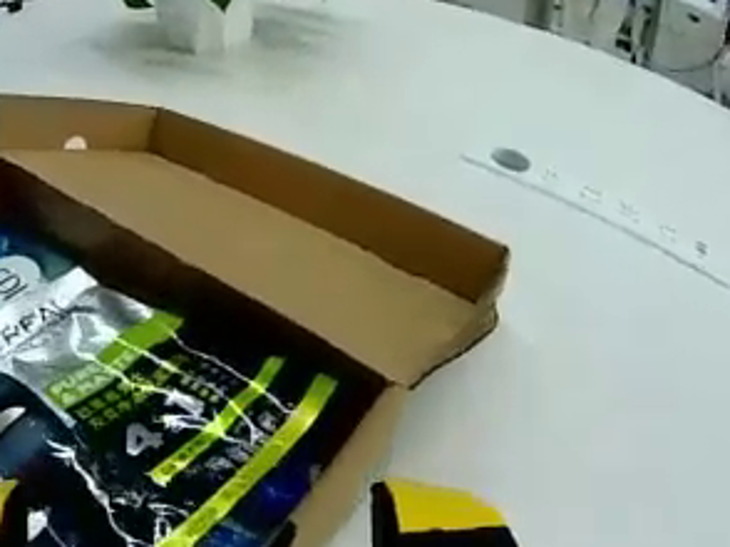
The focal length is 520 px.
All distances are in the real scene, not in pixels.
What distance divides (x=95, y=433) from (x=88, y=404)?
0.056 ft

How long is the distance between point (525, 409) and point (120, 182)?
0.909 feet

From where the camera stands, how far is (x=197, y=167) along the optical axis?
383 mm

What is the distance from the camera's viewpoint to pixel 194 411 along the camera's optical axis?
0.593ft

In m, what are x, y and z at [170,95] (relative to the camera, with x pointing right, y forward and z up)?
(-0.212, 0.537, 0.203)

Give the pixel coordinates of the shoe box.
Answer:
(219,257)

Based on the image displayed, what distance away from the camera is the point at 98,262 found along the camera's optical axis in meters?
0.250

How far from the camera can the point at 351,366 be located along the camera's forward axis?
0.187m

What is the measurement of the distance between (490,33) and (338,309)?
0.779m

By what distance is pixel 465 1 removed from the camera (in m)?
2.908

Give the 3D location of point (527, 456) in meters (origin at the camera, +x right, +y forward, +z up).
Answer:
(0.093, 0.261, -0.095)

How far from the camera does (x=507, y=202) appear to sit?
436 mm

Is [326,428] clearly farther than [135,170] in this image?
No

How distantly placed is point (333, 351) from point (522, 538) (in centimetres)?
14.3

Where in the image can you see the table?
(641,394)

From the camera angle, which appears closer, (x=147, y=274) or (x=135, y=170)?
(x=147, y=274)

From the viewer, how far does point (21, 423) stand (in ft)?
0.528

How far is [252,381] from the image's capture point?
194 mm

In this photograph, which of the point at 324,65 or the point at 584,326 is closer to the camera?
the point at 584,326
